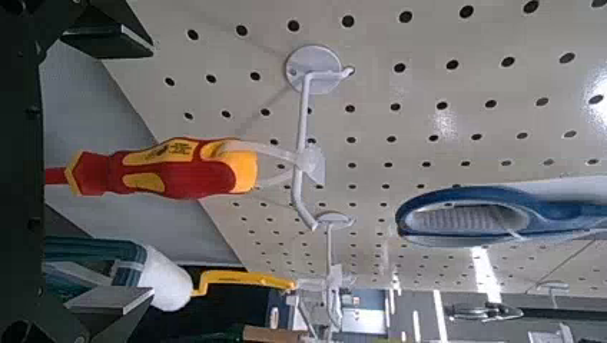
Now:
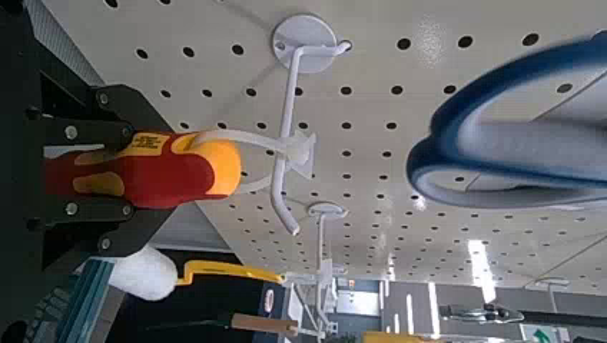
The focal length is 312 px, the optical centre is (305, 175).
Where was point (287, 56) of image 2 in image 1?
[298, 80]
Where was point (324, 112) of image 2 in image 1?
[330, 128]
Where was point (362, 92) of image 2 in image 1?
[364, 109]
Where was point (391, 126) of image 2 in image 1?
[391, 139]
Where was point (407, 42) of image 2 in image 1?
[402, 66]
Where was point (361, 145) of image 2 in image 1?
[365, 157]
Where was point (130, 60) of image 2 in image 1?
[159, 88]
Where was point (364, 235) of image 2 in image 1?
[369, 243]
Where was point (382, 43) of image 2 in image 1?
[381, 68]
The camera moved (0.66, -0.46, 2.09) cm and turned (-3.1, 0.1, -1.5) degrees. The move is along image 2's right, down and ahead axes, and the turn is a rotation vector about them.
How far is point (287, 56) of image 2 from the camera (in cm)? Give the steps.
In image 1: (298, 80)
Lens distortion: small
Corrected for the turn = (298, 80) rotated by (3.1, -0.1, 1.5) degrees = (300, 61)
Parallax in x = 300 - 287 = 13 px
Pixels from centre = 300 - 305 = -5 px
Depth = (focal length * move right - pixels from centre * move ahead) / parallax = (312 * 0.66 - (-5) * 2.09) / 13 = (205.92 - (-10.45)) / 13 = 216.37 / 13 = 16.6 cm
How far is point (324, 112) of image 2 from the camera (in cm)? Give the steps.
In image 1: (330, 128)
Lens distortion: small
Corrected for the turn = (330, 128) rotated by (3.1, -0.1, 1.5) degrees = (331, 111)
Parallax in x = 331 - 324 = 7 px, too small to triangulate
Depth by eye ≈ 19.7 cm
